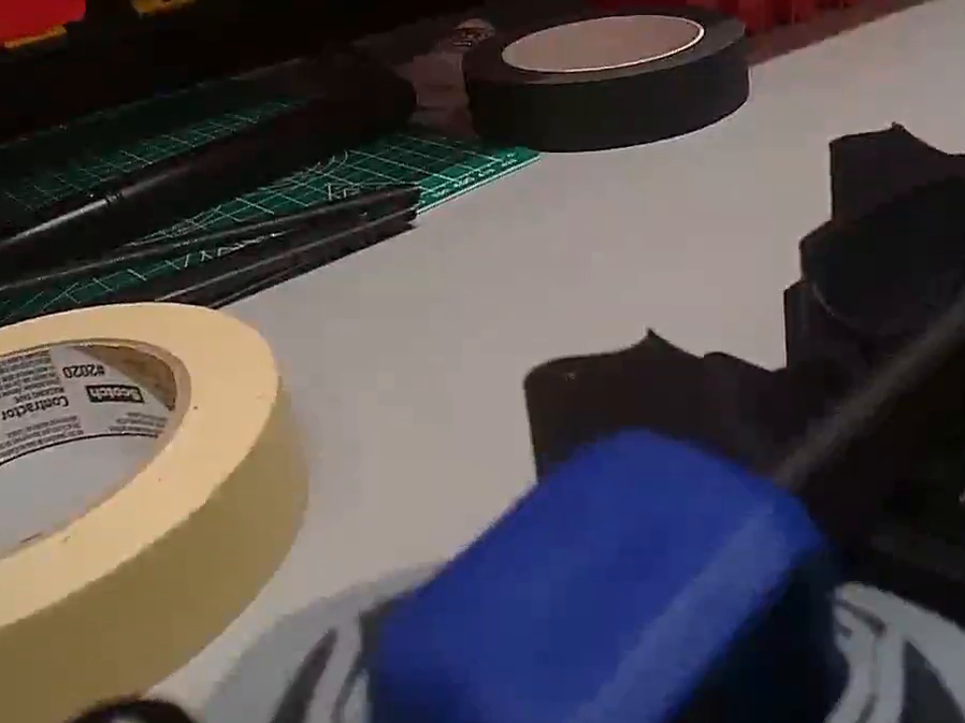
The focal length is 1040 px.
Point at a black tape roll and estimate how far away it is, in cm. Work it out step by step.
Pixel: (601, 82)
Endpoints: (468, 99), (747, 64)
Apparent span = sqrt((747 - 468)^2 + (99 - 64)^2) = 281 px
Real span ≈ 10.4 cm
Distance from the camera = focal length * real span / apparent span = 1040 * 10.4 / 281 = 38.5 cm
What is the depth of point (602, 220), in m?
0.312
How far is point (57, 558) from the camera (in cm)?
15.7
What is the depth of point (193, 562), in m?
0.167
